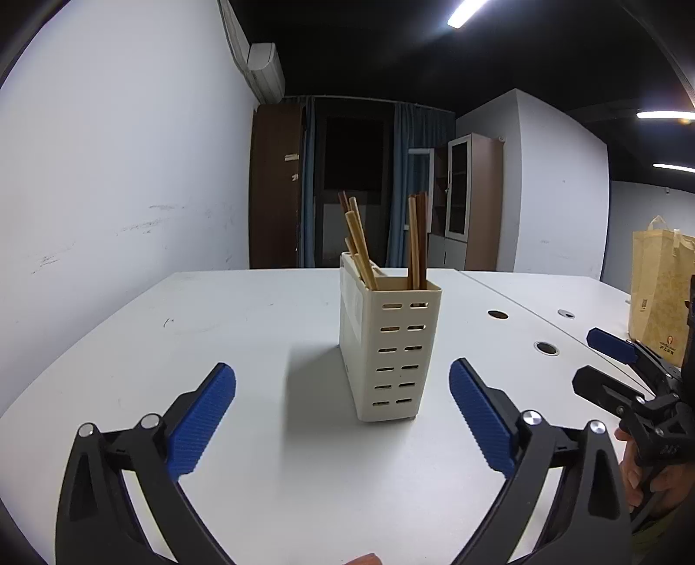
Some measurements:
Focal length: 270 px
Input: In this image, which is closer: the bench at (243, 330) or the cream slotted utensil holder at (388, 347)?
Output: cream slotted utensil holder
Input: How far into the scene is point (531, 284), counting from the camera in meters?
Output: 0.959
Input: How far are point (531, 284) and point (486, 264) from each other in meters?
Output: 1.392
